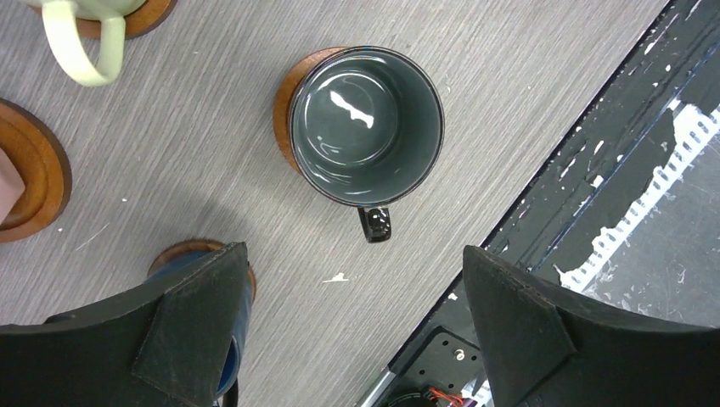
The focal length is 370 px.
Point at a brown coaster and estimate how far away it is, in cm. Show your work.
Location: (30, 146)
Opposite edges: (35, 118), (35, 232)
Apparent size = 232 - 118 = 114 px
True size: about 8.6 cm
Depth = focal length * true size / apparent size = 370 * 8.6 / 114 = 27.9 cm
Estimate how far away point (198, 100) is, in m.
0.277
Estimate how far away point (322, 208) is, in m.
0.317
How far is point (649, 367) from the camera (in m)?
0.054
